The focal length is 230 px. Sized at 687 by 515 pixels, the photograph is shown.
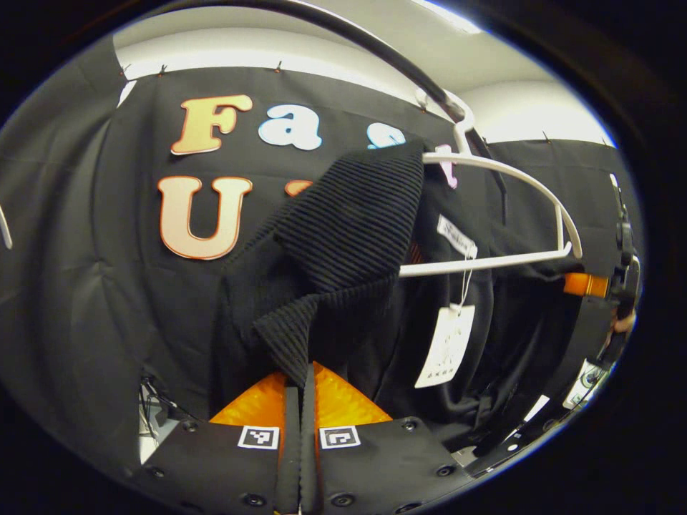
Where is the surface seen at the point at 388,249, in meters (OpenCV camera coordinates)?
(0.024, -0.005, 0.121)

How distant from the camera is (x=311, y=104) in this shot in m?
0.75

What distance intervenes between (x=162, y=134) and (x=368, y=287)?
35.82 inches

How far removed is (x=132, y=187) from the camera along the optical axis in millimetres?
506

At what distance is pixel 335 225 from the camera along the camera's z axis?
0.416 ft

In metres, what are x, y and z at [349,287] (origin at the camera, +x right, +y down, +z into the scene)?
(0.003, 0.017, 0.117)

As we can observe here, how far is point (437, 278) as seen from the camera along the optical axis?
193mm

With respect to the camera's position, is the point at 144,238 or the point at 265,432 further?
the point at 144,238

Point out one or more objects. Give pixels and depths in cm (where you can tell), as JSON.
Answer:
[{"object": "black ribbed garment", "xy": [344, 236], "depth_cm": 12.5}, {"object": "black rail", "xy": [387, 57]}, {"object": "white hanger", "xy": [559, 228]}]

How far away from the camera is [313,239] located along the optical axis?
0.12 meters

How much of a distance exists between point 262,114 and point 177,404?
1514 millimetres

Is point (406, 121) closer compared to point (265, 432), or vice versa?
point (265, 432)

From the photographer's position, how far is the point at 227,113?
0.61 m

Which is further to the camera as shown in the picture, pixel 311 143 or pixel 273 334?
pixel 311 143

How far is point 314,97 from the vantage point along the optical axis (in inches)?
29.42

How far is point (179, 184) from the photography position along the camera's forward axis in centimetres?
57.0

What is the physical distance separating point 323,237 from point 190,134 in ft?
2.70

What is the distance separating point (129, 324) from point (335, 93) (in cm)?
137.7
